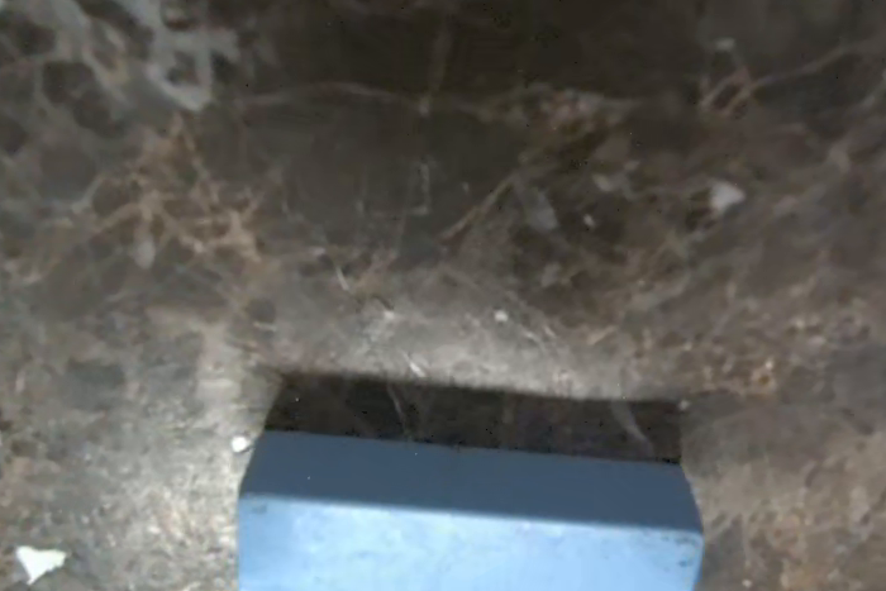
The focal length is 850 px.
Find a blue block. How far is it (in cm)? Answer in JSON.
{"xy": [460, 567], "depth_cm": 11.1}
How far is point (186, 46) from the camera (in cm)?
10.0
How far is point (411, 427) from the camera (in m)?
0.121
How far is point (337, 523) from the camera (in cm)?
10.9
